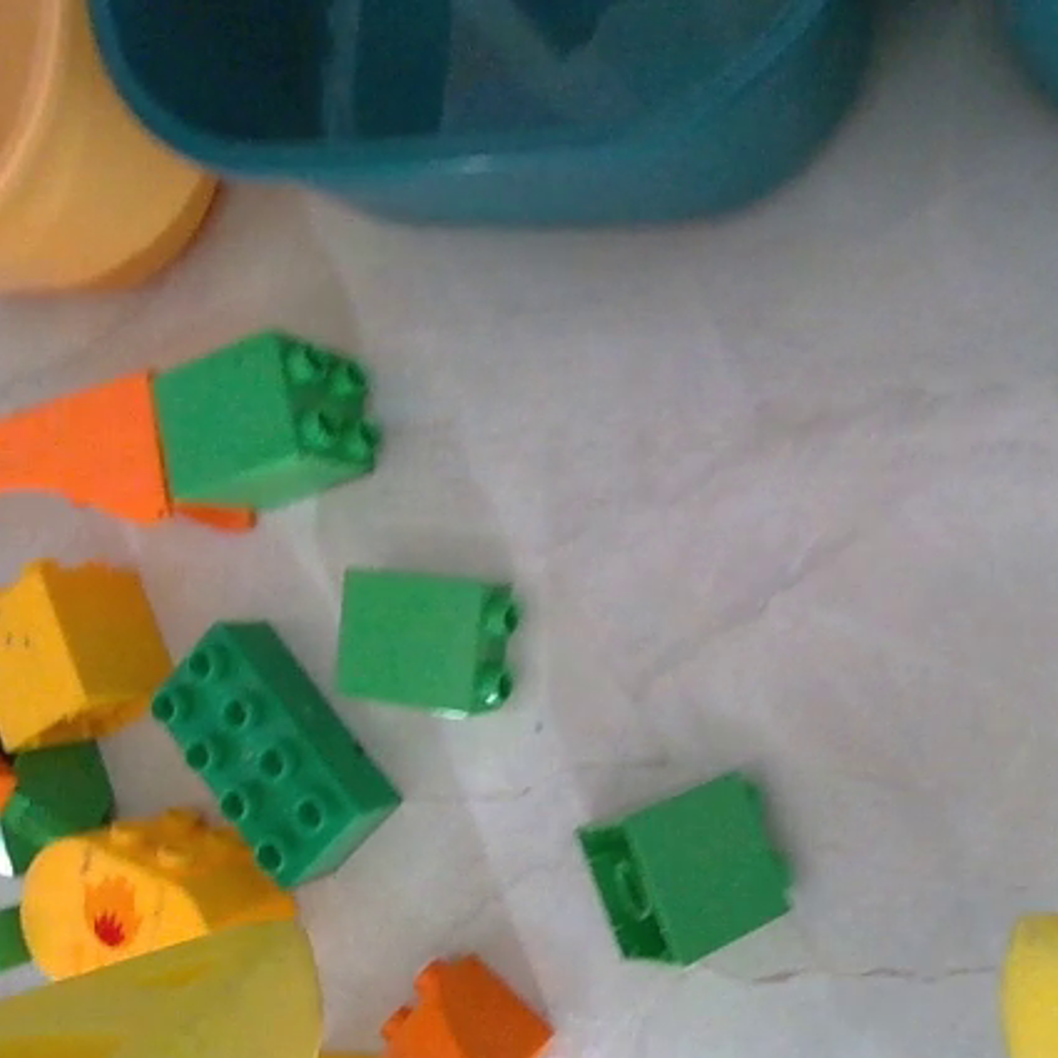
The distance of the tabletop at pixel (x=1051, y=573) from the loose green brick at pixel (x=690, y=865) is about 9.5 centimeters.
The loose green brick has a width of 4.1 centimeters.
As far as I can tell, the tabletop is 20.0 centimeters from the camera.
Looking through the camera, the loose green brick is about 19.9 centimeters away.
